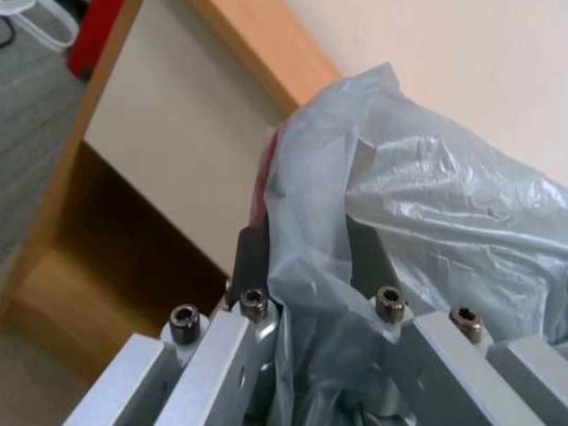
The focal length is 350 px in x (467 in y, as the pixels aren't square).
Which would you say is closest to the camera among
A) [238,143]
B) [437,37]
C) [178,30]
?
[178,30]

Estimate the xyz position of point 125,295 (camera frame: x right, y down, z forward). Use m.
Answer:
(-0.243, 0.094, 0.519)

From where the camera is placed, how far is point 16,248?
50.6cm

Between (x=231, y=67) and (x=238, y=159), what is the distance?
0.06 meters

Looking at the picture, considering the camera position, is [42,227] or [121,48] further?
[42,227]

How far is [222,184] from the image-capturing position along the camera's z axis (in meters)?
0.33

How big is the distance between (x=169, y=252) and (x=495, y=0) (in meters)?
0.64

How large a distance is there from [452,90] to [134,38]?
557mm

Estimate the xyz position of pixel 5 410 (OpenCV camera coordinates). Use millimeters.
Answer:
(-336, 179, 401)

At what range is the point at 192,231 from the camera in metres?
0.36

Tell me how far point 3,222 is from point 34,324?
0.16 m

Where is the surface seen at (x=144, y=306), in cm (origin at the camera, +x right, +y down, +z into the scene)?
(-21.9, 11.0, 53.4)

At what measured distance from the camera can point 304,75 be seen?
0.35 meters

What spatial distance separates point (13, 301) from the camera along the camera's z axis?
41.7 cm

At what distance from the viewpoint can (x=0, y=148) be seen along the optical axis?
1.856ft

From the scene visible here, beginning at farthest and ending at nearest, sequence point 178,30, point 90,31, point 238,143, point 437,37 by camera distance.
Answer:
point 90,31
point 437,37
point 238,143
point 178,30

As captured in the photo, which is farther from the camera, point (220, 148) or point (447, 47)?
point (447, 47)

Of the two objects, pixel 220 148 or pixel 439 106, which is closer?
pixel 220 148

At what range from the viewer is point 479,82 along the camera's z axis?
0.63 metres

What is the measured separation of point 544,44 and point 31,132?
3.023 ft

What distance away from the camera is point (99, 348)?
0.45 metres

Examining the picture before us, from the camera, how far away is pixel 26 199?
0.56 m

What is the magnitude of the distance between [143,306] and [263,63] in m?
0.39
